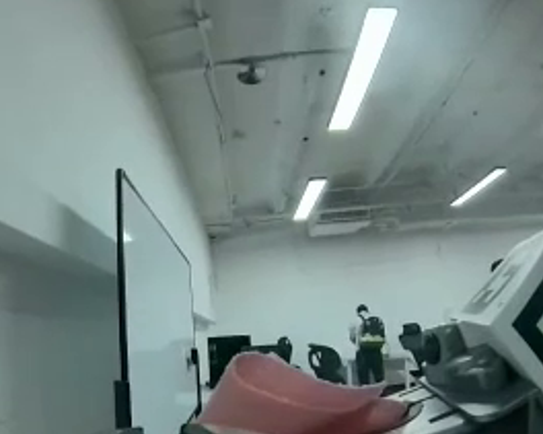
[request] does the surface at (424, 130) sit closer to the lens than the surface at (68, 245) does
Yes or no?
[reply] No
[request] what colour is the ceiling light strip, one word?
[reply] White
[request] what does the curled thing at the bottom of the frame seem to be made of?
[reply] It seems to be made of soft fabric.
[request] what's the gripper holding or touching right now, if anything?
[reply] It looks to be touching a piece of soft pink material at the bottom of the view.
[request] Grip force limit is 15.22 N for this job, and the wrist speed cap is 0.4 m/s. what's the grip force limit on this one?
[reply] The grip force limit is 15.22 N.
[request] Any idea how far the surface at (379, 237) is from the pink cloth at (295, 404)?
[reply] 630.0 cm
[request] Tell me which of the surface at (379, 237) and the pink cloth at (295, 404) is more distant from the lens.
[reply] The surface at (379, 237)
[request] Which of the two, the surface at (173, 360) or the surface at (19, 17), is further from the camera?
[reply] The surface at (173, 360)
